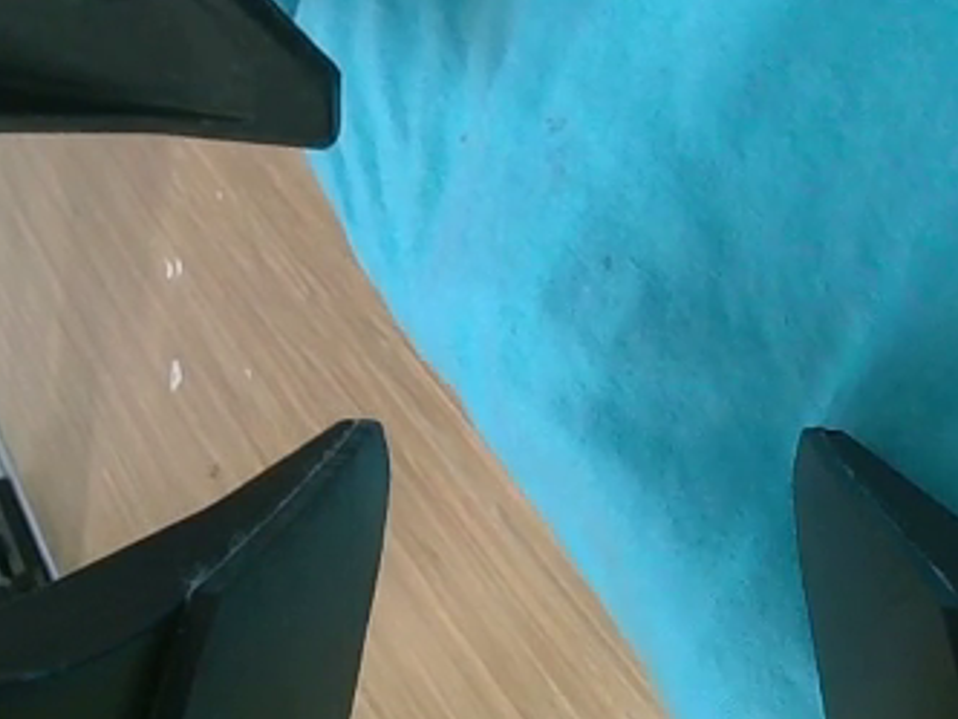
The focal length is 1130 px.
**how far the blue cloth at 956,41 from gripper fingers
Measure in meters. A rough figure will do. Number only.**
0.07

